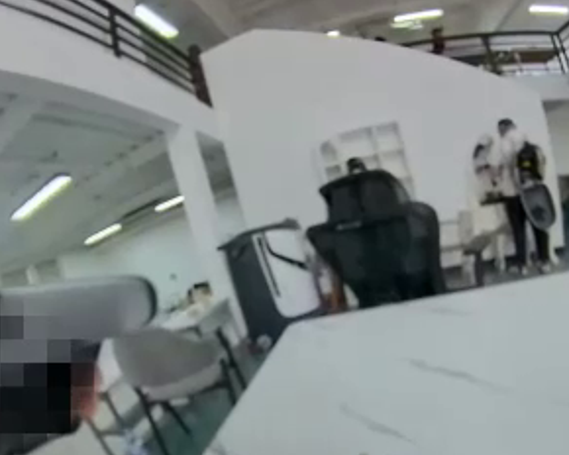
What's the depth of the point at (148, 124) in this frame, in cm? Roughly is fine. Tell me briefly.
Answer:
The distance between the lens and the point at (148, 124) is 278 centimetres.
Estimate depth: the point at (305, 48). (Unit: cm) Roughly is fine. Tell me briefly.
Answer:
From the lens, the point at (305, 48) is about 341 centimetres away.
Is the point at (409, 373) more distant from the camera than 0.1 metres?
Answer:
yes
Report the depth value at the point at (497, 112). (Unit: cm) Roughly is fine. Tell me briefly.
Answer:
Seen from the camera, the point at (497, 112) lies at a depth of 302 centimetres.
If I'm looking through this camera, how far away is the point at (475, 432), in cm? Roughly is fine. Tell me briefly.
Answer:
In this image, the depth of the point at (475, 432) is roughly 18 centimetres.
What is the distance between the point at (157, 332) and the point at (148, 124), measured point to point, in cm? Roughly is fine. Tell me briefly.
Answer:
Measured in 3D, the distance from the point at (157, 332) to the point at (148, 124) is 237 centimetres.
